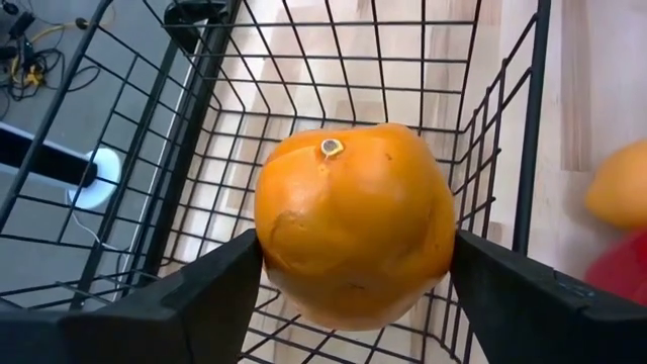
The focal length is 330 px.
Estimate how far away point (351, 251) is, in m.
0.083
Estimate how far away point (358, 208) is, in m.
0.081
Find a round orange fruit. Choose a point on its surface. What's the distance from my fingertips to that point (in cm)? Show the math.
Where the fingertips would meet: pixel (356, 242), depth ≈ 11.0 cm
Round orange fruit: pixel (354, 240), depth ≈ 8.2 cm
Ahead = object depth − fingertip depth = 8.2 − 11.0 = -2.8 cm
Right of the fingertips ≈ -0.3 cm
Down from the fingertips ≈ -0.5 cm
Total distance = √(ahead² + right² + down²) = √((-2.8)² + (-0.3)² + (-0.5)²) = 2.9 cm
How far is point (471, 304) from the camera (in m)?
0.091
